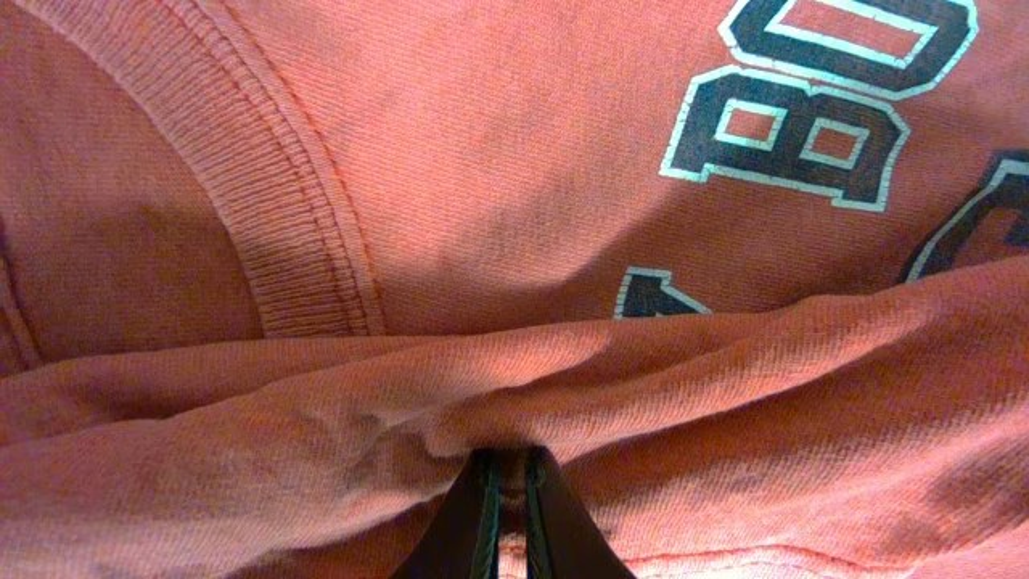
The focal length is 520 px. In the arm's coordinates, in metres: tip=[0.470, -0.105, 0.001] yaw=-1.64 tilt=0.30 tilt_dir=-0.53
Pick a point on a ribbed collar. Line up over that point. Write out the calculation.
Ribbed collar: at (306, 209)
Going straight down, the gripper lands at: (507, 473)
Error right in the image ≈ -0.032 m
Error up in the image ≈ 0.047 m
Image right, in the arm's axes = (cos(yaw), sin(yaw)) = (cos(-1.64), sin(-1.64)) = (-0.069, -0.998)
Image up, in the arm's axes = (-sin(yaw), cos(yaw)) = (0.998, -0.069)
Move = error right × image right + error up × image up = -0.032 × (-0.069, -0.998) + 0.047 × (0.998, -0.069) = (0.049, 0.029) m
New position = tip + move = (0.470, -0.105) + (0.049, 0.029) = (0.519, -0.076) m
Length of the move = √(0.049² + 0.029²) = 0.057 m
Lined up before moving (within 0.02 m)? 0.057 ≥ 0.02, so no
